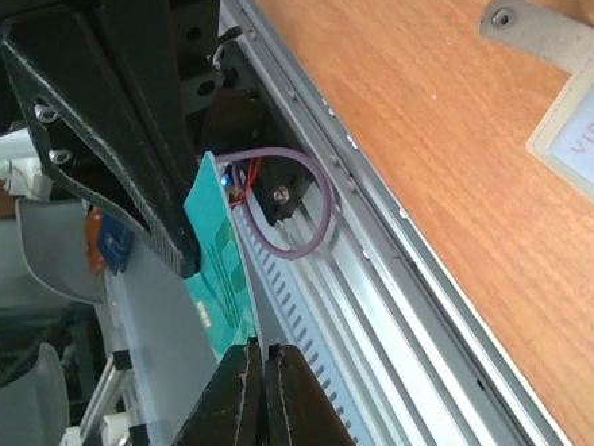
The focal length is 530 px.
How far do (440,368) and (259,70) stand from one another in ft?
0.966

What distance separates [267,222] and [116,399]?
1.755 ft

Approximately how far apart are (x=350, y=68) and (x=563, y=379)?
0.239 m

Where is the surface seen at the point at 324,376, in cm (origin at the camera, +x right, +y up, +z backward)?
(2.0, -11.5, -41.2)

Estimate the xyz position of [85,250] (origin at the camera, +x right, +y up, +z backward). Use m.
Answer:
(-0.405, -0.053, -0.999)

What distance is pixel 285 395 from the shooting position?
0.074m

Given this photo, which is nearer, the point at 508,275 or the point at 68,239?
the point at 508,275

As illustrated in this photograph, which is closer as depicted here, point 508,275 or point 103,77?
point 103,77

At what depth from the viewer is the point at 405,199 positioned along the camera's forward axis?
0.346 meters

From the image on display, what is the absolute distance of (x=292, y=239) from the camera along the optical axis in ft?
1.456

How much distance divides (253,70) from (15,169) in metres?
1.027

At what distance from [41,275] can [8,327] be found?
2507 millimetres

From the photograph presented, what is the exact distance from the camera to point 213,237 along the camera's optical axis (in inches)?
4.93

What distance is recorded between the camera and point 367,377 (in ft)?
1.236

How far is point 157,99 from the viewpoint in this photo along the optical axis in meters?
0.139

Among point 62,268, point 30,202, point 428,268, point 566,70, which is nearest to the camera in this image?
point 566,70

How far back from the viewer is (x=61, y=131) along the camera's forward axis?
0.157m

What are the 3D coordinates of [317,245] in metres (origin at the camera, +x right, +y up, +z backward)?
(0.015, -0.017, -0.409)

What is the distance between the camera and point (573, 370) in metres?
0.264

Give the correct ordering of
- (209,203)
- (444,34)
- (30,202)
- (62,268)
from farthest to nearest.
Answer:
(30,202)
(62,268)
(444,34)
(209,203)

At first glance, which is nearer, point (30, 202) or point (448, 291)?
point (448, 291)

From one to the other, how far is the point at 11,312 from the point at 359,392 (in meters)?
3.195

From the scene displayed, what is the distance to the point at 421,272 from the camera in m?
0.346
